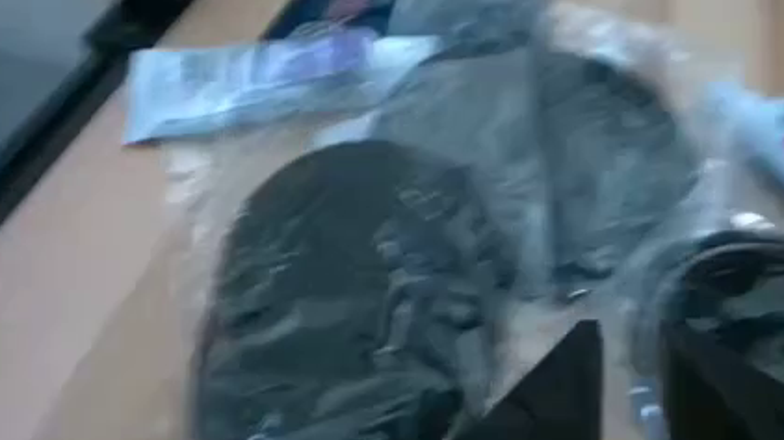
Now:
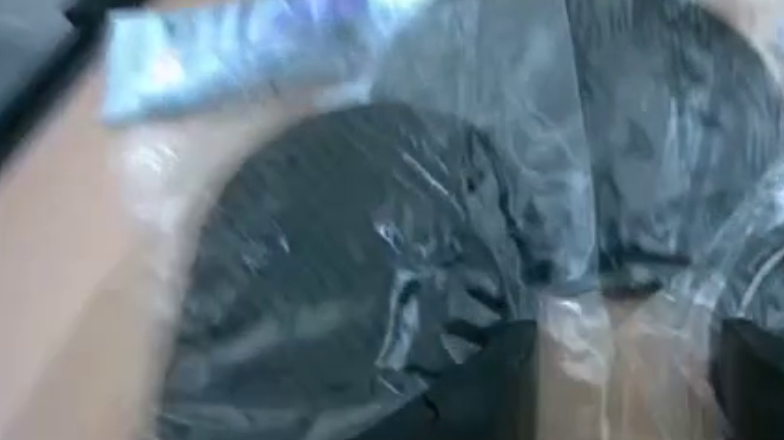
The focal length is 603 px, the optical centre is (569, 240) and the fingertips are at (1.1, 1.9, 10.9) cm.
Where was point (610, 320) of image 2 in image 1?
[562, 321]
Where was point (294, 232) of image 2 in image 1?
[311, 241]
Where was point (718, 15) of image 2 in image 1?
[650, 89]
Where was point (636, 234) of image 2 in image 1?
[579, 255]
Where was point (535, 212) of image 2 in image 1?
[502, 235]
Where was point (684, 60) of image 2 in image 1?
[622, 122]
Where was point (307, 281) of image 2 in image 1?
[323, 280]
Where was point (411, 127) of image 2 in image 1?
[404, 162]
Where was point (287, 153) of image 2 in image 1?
[302, 177]
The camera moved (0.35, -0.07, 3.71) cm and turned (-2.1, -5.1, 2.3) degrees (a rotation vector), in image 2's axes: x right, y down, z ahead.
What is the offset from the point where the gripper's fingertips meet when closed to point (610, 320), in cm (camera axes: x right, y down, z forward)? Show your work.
In image 1: (562, 321)
Lens distortion: small
With the camera's turn undone = (562, 321) rotated by (2.1, 5.1, -2.3) degrees = (618, 298)
Parallax in y = 298 - 320 = -22 px
Pixels from centre = 298 - 240 = 58 px
Depth = (focal length · move down - pixels from centre · move ahead) / parallax = (603 · (-0.07) - 58 · 3.71) / (-22) = (-42.21 - 215.18) / (-22) = -257.39 / (-22) = 11.7 cm
Right of the camera = (x - centre x) · depth / focal length = (610 - 569) · 11.7 / 603 = 0.8 cm
Down from the camera = (y - centre y) · depth / focal length = (320 - 240) · 11.7 / 603 = 1.6 cm
Offset = (right, down, depth) - fingertips = (0.8, 1.6, 11.7) - (1.1, 1.9, 10.9) = (-0.3, -0.3, 0.8) cm
Between the fingers? maybe
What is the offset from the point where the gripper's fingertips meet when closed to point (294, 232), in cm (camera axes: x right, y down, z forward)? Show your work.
In image 1: (311, 241)
Lens distortion: small
With the camera's turn undone = (311, 241) rotated by (2.1, 5.1, -2.3) degrees = (372, 228)
Parallax in x = 372 - 294 = 78 px
Pixels from centre = 372 - 569 = -197 px
Depth = (focal length · move right - pixels from centre · move ahead) / parallax = (603 · 0.35 - (-197) · 3.71) / 78 = (211.05 - (-730.87)) / 78 = 941.92 / 78 = 12.1 cm
Right of the camera = (x - centre x) · depth / focal length = (294 - 569) · 12.1 / 603 = -5.5 cm
Down from the camera = (y - centre y) · depth / focal length = (232 - 240) · 12.1 / 603 = -0.2 cm
Offset = (right, down, depth) - fingertips = (-5.5, -0.2, 12.1) - (1.1, 1.9, 10.9) = (-6.6, -2.1, 1.2) cm
Between the fingers? no
